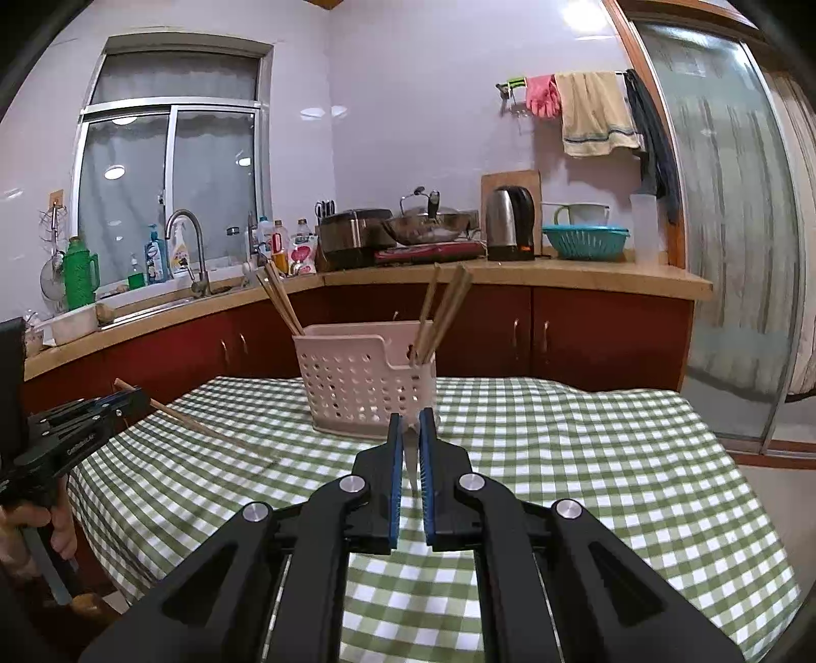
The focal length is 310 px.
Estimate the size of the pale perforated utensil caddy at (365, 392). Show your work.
Actual size ~ 15.7 cm
Endpoints: (363, 323), (367, 436)
Apparent size = sqrt((367 - 363)**2 + (436 - 323)**2) = 113 px
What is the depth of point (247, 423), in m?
0.465
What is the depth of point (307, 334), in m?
0.437
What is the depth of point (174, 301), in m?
1.076
